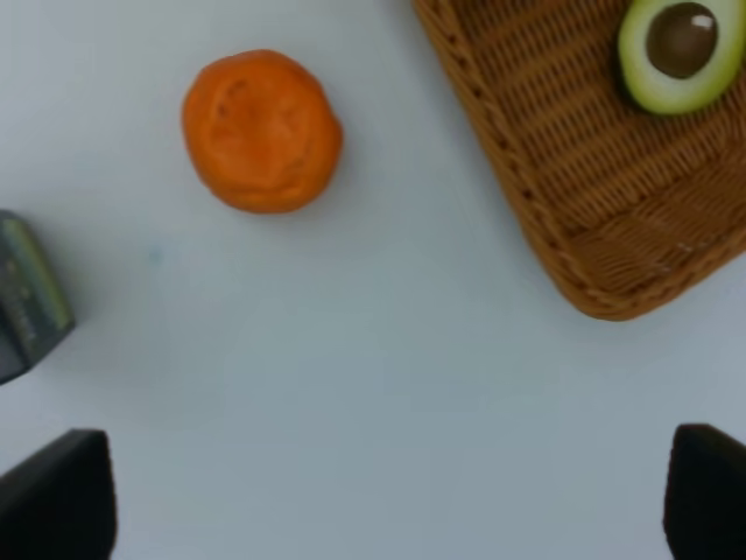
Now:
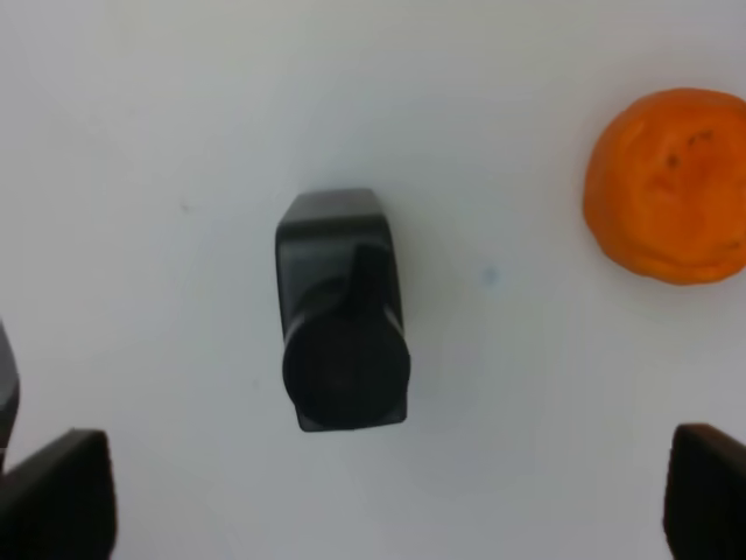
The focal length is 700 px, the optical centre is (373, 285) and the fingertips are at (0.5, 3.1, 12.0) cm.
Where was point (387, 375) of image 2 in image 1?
out of view
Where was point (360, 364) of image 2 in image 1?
out of view
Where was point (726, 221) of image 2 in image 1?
[286, 144]
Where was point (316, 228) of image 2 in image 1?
out of view
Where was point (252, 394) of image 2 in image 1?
out of view
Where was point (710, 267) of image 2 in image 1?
[293, 187]
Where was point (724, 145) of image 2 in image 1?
[260, 86]
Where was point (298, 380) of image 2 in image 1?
out of view
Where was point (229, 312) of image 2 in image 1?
out of view
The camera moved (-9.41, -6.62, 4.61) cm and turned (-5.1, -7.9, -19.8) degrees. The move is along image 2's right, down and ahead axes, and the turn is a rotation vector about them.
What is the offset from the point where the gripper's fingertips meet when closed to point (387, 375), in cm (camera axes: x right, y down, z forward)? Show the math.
In image 1: out of view, so can't triangulate
Depth ≈ 17.6 cm
Right of the camera = (x - centre x) * depth / focal length = (387 - 373) * 17.6 / 700 = 0.4 cm
Down from the camera = (y - centre y) * depth / focal length = (375 - 285) * 17.6 / 700 = 2.3 cm
Offset = (right, down, depth) - fingertips = (0.4, 2.3, 17.6) - (0.5, 3.1, 12.0) = (-0.1, -0.8, 5.6) cm
Is that point where the fingertips would close? no
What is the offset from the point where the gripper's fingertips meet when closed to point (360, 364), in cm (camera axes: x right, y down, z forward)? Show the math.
In image 1: out of view, so can't triangulate
Depth ≈ 17.5 cm
Right of the camera = (x - centre x) * depth / focal length = (360 - 373) * 17.5 / 700 = -0.3 cm
Down from the camera = (y - centre y) * depth / focal length = (364 - 285) * 17.5 / 700 = 2.0 cm
Offset = (right, down, depth) - fingertips = (-0.3, 2.0, 17.5) - (0.5, 3.1, 12.0) = (-0.8, -1.1, 5.5) cm
Is that point where the fingertips would close? no
